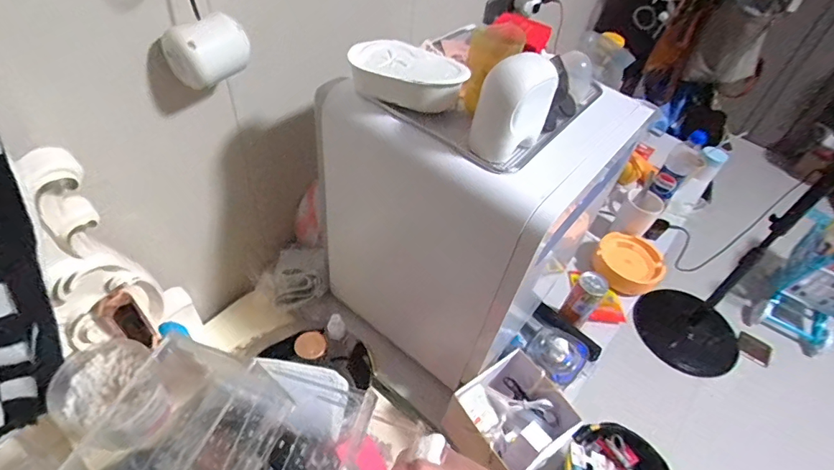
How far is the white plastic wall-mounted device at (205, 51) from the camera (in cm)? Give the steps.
Opposite edges: (169, 68), (244, 30)
True size ≈ 9.9 cm
Apparent size = √((244 - 169)² + (68 - 30)²) = 84 px
Focal length ≈ 450 px
Depth = focal length · true size / apparent size = 450 · 9.9 / 84 = 53.0 cm
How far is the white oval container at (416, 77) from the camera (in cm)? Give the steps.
Opposite edges: (346, 55), (460, 91)
True size ≈ 14.0 cm
Apparent size = √((460 - 346)² + (91 - 55)²) = 120 px
Depth = focal length · true size / apparent size = 450 · 14.0 / 120 = 52.5 cm
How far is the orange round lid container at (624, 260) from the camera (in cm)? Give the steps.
Opposite edges: (591, 265), (666, 265)
True size ≈ 16.2 cm
Apparent size = 666 - 591 = 75 px
Depth = focal length · true size / apparent size = 450 · 16.2 / 75 = 97.2 cm
